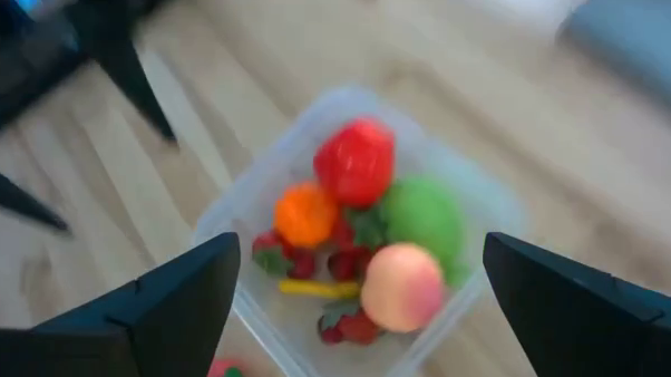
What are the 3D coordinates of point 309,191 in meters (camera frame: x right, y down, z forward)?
(-0.020, 0.002, 0.277)

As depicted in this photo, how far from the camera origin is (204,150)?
36.0 centimetres

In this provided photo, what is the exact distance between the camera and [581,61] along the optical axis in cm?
30.6

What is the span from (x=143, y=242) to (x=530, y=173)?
0.344 m

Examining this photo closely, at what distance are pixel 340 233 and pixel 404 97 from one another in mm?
144

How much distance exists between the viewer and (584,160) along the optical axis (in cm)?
27.9

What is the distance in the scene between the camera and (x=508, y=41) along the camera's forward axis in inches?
12.89

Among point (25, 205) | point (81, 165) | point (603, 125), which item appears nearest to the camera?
point (25, 205)

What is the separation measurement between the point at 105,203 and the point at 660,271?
1.552 feet

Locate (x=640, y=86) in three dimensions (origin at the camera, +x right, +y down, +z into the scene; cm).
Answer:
(24.7, -8.2, 28.8)

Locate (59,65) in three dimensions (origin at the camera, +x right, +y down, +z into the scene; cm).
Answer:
(-33.6, -15.0, 43.8)

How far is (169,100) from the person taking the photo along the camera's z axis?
39.4 centimetres

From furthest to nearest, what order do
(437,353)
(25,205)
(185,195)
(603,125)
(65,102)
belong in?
(65,102) > (185,195) > (603,125) > (437,353) > (25,205)

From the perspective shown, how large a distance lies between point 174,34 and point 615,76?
454 mm

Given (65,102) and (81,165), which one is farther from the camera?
(65,102)

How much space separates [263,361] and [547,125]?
0.296m

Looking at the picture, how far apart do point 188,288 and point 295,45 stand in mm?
350

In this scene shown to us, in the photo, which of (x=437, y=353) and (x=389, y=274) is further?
(x=437, y=353)

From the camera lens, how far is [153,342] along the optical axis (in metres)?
0.063

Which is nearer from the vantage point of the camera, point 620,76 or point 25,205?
point 25,205

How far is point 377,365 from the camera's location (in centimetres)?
26.5

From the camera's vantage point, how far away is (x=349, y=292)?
272mm

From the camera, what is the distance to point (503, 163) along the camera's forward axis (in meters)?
0.292
